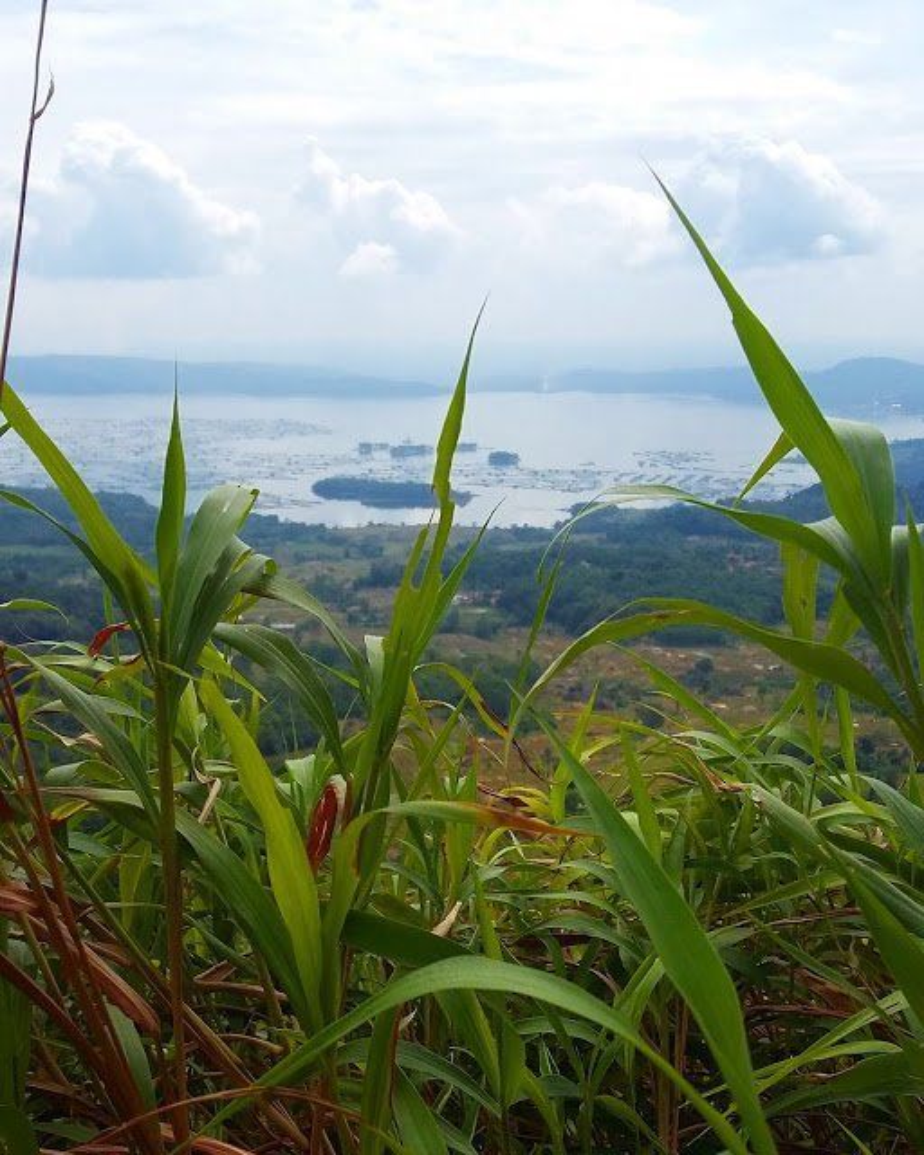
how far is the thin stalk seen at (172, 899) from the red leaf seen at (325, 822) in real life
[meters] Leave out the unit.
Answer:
0.173
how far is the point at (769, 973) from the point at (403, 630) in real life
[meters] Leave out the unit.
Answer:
0.711
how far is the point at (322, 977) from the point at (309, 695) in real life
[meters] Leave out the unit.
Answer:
0.304
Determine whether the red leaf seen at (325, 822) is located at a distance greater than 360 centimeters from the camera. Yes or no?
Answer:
No
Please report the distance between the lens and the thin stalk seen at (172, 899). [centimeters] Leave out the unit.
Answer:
145.8
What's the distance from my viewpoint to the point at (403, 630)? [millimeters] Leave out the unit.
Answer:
1576
